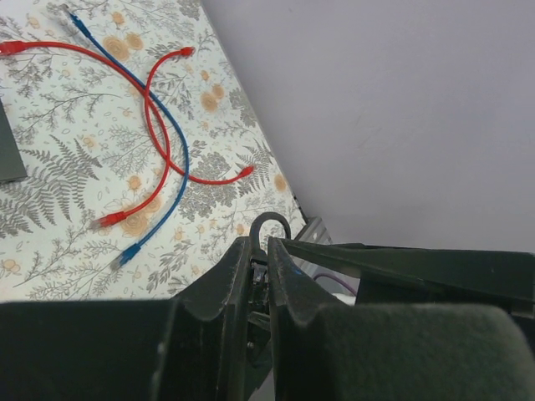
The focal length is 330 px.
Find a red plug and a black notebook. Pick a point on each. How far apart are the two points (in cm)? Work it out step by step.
Red plug: at (112, 219), depth ~ 43.3 cm
Black notebook: at (12, 167), depth ~ 34.9 cm
Offset in the image plane ~ 9.3 cm
Depth offset = 43.3 - 34.9 = 8.4 cm
Straight-line distance = sqrt(offset in the image plane**2 + depth offset**2) = sqrt(9.3**2 + 8.4**2) = 12.5 cm
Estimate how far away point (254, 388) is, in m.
0.58
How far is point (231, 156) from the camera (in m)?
0.64
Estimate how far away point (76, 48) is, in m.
0.45
